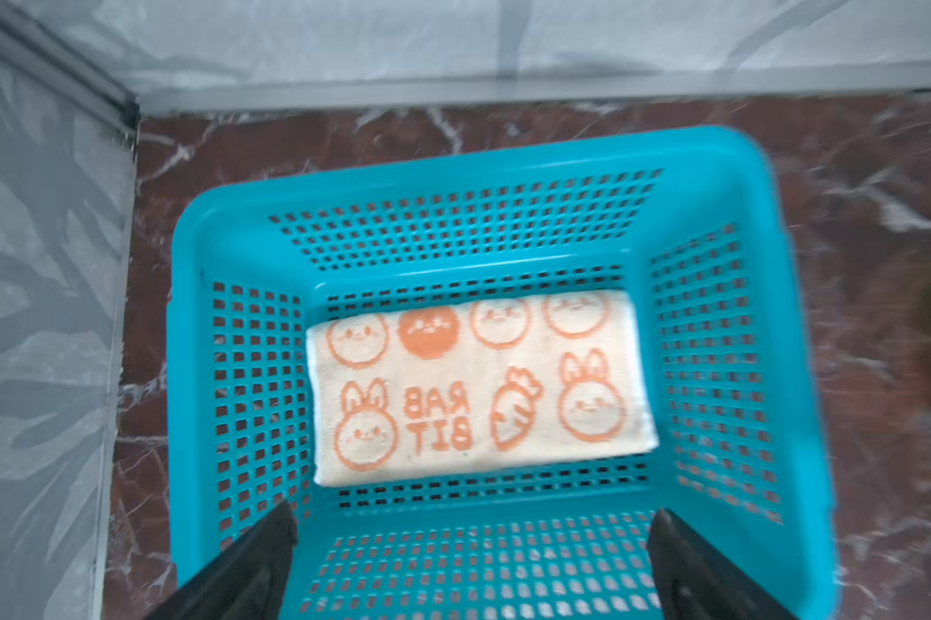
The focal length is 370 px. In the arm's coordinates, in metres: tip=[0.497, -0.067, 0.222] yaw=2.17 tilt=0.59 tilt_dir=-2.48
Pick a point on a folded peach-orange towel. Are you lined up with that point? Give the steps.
Folded peach-orange towel: pixel (474, 387)
Spot straight below the gripper: (477, 425)
Error right in the picture ~ -0.002 m
Error up in the picture ~ 0.028 m
Picture right, in the arm's axes = (cos(yaw), sin(yaw)) = (cos(2.17), sin(2.17)) = (-0.564, 0.826)
Picture up, in the arm's axes = (-sin(yaw), cos(yaw)) = (-0.826, -0.564)
Move = error right * picture right + error up * picture up = -0.002 * (-0.564, 0.826) + 0.028 * (-0.826, -0.564) = (-0.022, -0.017) m
Target = tip + move = (0.497, -0.067) + (-0.022, -0.017) = (0.475, -0.084) m
Length of the move = sqrt((-0.022)**2 + (-0.017)**2) = 0.028 m
Lined up (within 0.02 m)? 0.028 >= 0.02, so no
